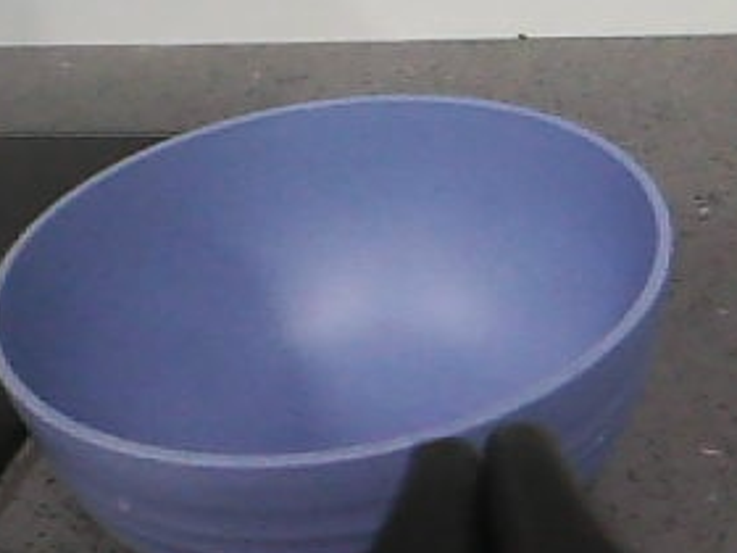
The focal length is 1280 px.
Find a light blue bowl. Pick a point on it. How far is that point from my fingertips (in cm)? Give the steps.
Where the fingertips would meet: at (494, 528), depth ≈ 11.7 cm
Light blue bowl: at (304, 290), depth ≈ 35.3 cm
Ahead = object depth - fingertip depth = 35.3 - 11.7 = 23.6 cm
Right of the fingertips ≈ -5.1 cm
Down from the fingertips ≈ -0.1 cm
Straight-line distance = sqrt(ahead^2 + right^2 + down^2) = sqrt(23.6^2 + (-5.1)^2 + (-0.1)^2) = 24.1 cm
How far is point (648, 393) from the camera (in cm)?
34.8
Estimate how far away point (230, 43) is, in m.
0.595
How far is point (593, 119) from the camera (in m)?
0.496
